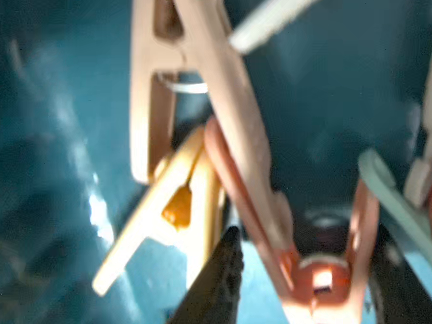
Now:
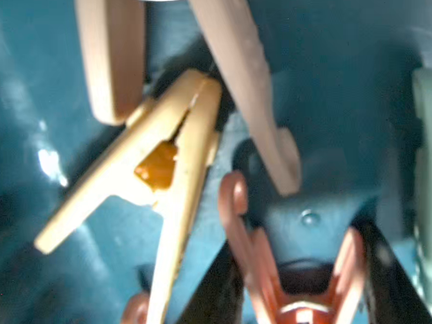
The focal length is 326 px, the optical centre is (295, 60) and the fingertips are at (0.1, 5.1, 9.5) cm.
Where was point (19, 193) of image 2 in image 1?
[75, 236]
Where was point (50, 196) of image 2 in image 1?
[97, 241]
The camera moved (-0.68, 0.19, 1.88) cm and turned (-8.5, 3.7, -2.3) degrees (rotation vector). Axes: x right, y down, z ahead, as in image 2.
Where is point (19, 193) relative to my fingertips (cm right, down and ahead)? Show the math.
Match in image 1: (75, 236)
Lens distortion: small
Without the rotation = (75, 236) rotated by (8.5, -3.7, 2.3) degrees = (53, 175)
Shift in x = 53 − 19 = 34 px
Pixels from centre = 53 − 295 = -242 px
Depth = (focal length × move right − pixels from centre × move ahead) ÷ shift = (326 × (-0.68) − (-242) × 1.88) ÷ 34 = (-221.68 − (-454.96)) ÷ 34 = 233.28 ÷ 34 = 6.9 cm
Right of the camera ≈ -5.8 cm
Down from the camera ≈ 2.6 cm
From the fingertips = (right, down, depth) − fingertips = (-5.8, 2.6, 6.9) − (0.1, 5.1, 9.5) = (-5.9, -2.5, -2.6) cm
Is that point where the fingertips would close? no
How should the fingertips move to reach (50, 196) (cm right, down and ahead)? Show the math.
Match in image 1: (97, 241)
Lens distortion: small
Without the rotation = (97, 241) rotated by (8.5, -3.7, 2.3) degrees = (75, 180)
Shift in x = 75 − 50 = 25 px
Pixels from centre = 75 − 295 = -220 px
Depth = (focal length × move right − pixels from centre × move ahead) ÷ shift = (326 × (-0.68) − (-220) × 1.88) ÷ 25 = (-221.68 − (-413.6)) ÷ 25 = 191.92 ÷ 25 = 7.7 cm
Right of the camera ≈ -5.8 cm
Down from the camera ≈ 3.0 cm
From the fingertips = (right, down, depth) − fingertips = (-5.8, 3.0, 7.7) − (0.1, 5.1, 9.5) = (-5.9, -2.1, -1.8) cm
Is that point where the fingertips would close? no
